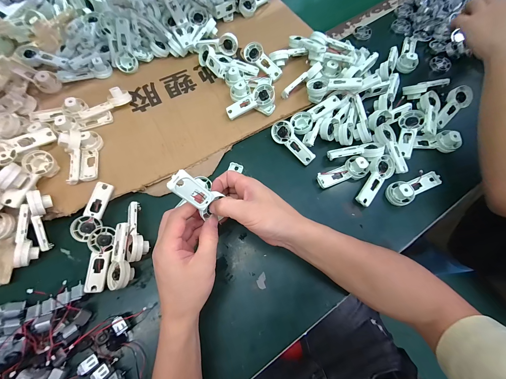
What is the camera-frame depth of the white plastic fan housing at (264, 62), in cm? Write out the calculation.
Edges: (246, 44), (276, 80)
Physical size parallel to the image plane: about 9.4 cm
Size in the image = sqrt((276 - 246)^2 + (80 - 44)^2) = 47 px
Focal length: about 220 px
Distance from the camera = focal length * physical size / size in the image = 220 * 9.4 / 47 = 44.0 cm
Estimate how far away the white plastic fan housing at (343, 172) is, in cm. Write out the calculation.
Edges: (319, 186), (368, 161)
Physical size parallel to the image plane: about 9.4 cm
Size in the image = sqrt((368 - 319)^2 + (186 - 161)^2) = 55 px
Distance from the camera = focal length * physical size / size in the image = 220 * 9.4 / 55 = 37.6 cm
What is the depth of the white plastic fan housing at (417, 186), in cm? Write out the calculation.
Edges: (385, 198), (441, 181)
Physical size parallel to the image plane: about 9.7 cm
Size in the image = sqrt((441 - 385)^2 + (198 - 181)^2) = 59 px
Distance from the camera = focal length * physical size / size in the image = 220 * 9.7 / 59 = 36.2 cm
